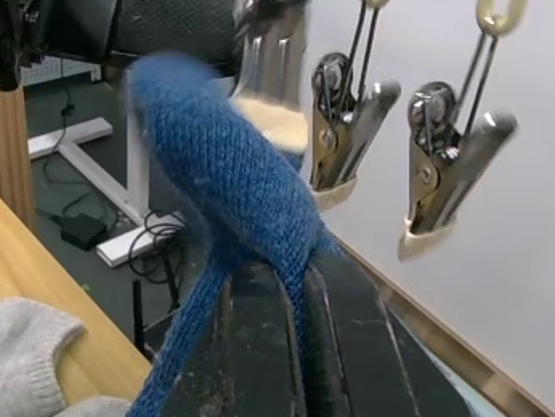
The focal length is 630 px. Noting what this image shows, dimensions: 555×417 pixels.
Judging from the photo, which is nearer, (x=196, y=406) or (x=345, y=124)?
(x=196, y=406)

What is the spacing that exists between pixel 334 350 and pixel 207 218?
3.5cm

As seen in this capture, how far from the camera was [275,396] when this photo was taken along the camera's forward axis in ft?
0.209

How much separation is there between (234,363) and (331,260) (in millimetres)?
27

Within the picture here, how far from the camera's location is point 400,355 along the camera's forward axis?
0.071m

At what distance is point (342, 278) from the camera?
0.084 meters

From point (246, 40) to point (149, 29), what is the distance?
0.087ft

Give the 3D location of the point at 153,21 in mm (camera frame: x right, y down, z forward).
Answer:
(-32, -49, 160)

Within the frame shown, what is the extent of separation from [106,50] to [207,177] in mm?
85

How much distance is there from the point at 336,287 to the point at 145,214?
123.2cm

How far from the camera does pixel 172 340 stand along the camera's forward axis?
3.79 inches

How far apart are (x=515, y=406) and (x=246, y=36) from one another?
43.35 inches

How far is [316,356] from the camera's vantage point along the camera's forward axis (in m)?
0.074

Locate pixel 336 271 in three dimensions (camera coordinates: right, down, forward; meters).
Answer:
(0.008, 0.009, 0.086)

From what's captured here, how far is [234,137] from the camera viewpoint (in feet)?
0.314

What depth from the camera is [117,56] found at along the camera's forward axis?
0.537 ft

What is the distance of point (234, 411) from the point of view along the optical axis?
6.2 cm

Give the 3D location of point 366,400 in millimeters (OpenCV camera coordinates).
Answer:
(9, 19, 64)

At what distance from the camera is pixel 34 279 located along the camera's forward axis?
36.9 cm
